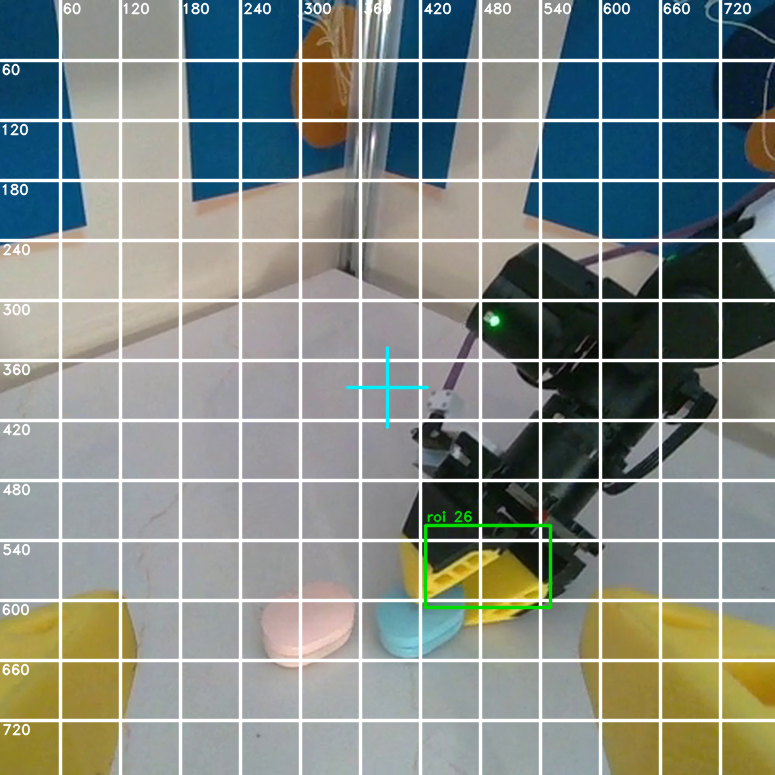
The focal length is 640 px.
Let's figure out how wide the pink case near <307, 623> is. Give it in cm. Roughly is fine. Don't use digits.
Six centimetres

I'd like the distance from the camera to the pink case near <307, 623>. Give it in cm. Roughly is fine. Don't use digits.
Thirty-eight centimetres

